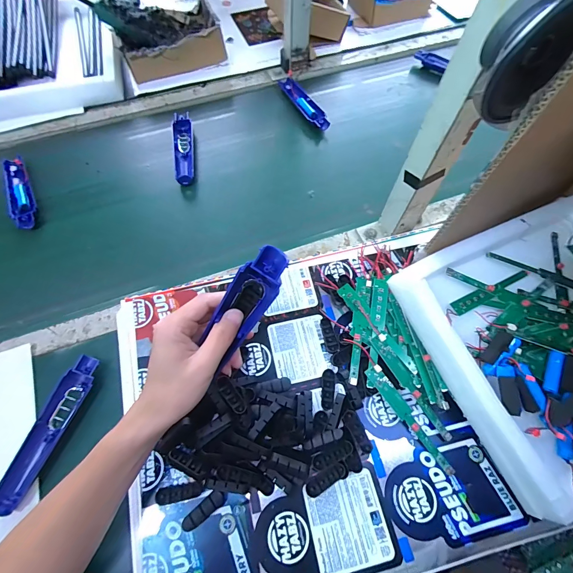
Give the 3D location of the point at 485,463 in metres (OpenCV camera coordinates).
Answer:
(0.228, 0.201, 0.382)

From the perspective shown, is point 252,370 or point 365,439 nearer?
point 365,439

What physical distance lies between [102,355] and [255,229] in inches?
13.57

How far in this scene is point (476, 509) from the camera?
1.196 feet

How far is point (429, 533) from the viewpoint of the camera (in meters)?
0.35

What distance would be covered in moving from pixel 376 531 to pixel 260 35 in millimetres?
963

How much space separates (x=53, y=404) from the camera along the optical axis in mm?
401

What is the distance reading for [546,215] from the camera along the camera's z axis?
49.5 cm

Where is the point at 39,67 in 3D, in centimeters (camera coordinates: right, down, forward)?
(-50.6, -45.0, 65.1)

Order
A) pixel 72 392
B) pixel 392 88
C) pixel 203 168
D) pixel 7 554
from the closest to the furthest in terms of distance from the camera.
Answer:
pixel 7 554, pixel 72 392, pixel 203 168, pixel 392 88

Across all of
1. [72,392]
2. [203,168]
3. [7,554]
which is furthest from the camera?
[203,168]

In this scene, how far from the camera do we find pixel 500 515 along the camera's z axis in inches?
14.24

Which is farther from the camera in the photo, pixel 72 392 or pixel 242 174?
pixel 242 174

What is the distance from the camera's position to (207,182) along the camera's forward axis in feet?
1.99

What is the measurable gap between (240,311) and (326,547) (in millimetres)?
266

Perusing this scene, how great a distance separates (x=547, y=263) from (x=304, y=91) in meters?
0.54

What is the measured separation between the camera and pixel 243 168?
643 millimetres

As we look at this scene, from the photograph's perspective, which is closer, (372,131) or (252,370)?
(252,370)

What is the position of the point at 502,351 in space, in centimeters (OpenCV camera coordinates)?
(24.4, 7.2, 37.3)

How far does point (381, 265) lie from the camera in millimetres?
477

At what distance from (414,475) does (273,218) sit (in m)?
0.48

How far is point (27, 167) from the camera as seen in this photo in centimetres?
57.2

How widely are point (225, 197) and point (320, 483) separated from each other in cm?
49.0
